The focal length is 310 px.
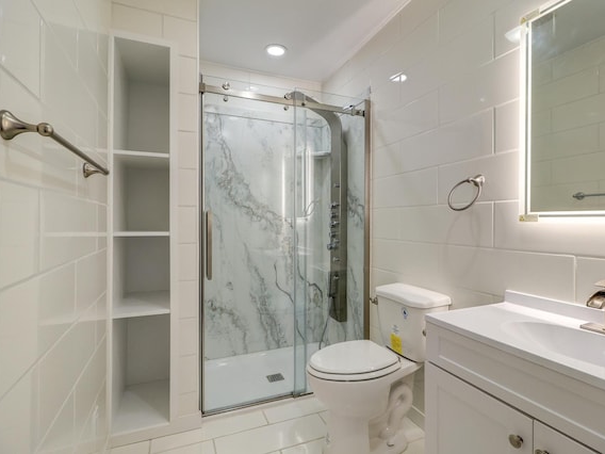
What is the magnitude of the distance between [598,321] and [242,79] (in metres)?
2.65

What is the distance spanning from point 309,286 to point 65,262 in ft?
5.19

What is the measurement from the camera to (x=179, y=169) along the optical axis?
64.0 inches

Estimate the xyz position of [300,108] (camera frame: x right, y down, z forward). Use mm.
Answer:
(-12, -813, 2105)

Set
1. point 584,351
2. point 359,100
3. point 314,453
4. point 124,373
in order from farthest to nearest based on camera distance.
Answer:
point 359,100, point 124,373, point 314,453, point 584,351

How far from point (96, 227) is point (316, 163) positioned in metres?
1.44

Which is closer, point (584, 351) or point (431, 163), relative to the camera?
point (584, 351)

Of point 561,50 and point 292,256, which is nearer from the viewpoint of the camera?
point 561,50

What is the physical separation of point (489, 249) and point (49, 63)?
1.61 m

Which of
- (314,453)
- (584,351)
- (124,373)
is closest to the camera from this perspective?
(584,351)

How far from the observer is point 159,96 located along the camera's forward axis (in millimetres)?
1943

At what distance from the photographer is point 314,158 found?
87.9 inches

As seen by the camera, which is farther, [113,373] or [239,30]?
[239,30]

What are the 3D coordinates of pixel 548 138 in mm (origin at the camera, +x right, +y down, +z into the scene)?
(881, -319, 1108)

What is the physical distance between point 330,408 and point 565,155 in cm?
134

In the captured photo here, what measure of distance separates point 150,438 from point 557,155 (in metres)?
2.19

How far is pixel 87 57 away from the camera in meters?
1.14

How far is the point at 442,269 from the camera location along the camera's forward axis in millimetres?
1523

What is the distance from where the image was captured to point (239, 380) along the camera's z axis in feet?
6.85

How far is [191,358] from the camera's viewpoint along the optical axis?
1650 millimetres

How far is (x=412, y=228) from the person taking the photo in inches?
67.6

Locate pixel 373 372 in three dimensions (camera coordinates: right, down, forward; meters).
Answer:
(0.31, 0.63, 1.34)

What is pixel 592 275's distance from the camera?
0.99 meters
